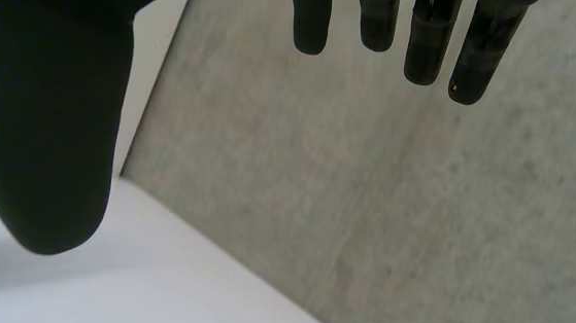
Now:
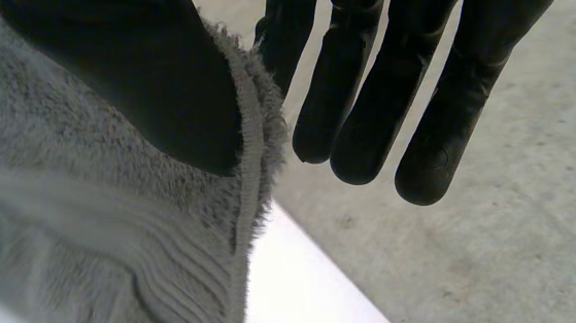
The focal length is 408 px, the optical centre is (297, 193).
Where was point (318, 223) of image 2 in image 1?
out of view
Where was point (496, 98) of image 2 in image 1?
[550, 195]
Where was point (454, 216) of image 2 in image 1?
out of view
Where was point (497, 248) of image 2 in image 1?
out of view
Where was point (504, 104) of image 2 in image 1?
[561, 199]
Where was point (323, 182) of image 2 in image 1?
[389, 311]
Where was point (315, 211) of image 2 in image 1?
out of view
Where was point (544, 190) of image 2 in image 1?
out of view
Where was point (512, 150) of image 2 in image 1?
out of view
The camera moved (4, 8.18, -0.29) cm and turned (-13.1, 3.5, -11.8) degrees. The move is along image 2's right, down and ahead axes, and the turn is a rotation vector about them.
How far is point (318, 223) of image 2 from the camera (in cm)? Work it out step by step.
Same point in image 1: out of view, so can't triangulate
Depth by eye ≈ 73.8 cm
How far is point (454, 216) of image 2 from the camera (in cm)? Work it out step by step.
Same point in image 1: out of view, so can't triangulate
Depth by eye ≈ 64.1 cm
